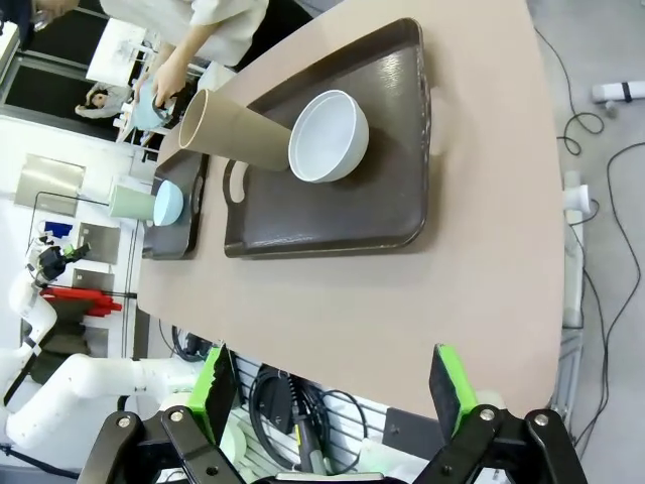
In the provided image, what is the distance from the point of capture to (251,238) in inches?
24.55

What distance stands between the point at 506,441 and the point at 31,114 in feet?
14.20

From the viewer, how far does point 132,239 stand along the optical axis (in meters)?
3.61

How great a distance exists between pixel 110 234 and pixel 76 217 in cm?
42.6

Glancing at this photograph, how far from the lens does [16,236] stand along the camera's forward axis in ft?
9.41

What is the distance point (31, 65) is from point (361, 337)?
14.197 ft

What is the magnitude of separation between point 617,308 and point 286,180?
41.05 inches

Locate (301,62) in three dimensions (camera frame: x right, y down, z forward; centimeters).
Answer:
(-2.3, -36.2, 63.2)

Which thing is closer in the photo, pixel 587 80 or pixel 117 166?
pixel 587 80

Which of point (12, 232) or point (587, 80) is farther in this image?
point (12, 232)

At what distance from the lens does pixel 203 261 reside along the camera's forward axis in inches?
31.59

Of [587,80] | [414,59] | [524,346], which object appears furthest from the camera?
[587,80]

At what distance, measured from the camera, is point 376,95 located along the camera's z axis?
44.5cm

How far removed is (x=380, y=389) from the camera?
402 millimetres

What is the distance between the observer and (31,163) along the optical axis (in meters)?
2.90

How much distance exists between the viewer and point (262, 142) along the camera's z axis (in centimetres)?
48.1

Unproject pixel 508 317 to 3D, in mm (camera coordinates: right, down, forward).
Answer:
(171, 56, 290)

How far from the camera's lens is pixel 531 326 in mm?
270

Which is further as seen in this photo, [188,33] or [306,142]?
[188,33]

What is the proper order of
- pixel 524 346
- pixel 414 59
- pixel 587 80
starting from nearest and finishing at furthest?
pixel 524 346 → pixel 414 59 → pixel 587 80

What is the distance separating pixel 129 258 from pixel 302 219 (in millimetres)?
3654

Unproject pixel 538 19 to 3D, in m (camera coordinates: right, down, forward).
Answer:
(0.890, -0.925, 1.041)

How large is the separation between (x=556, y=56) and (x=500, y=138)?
1.17 metres
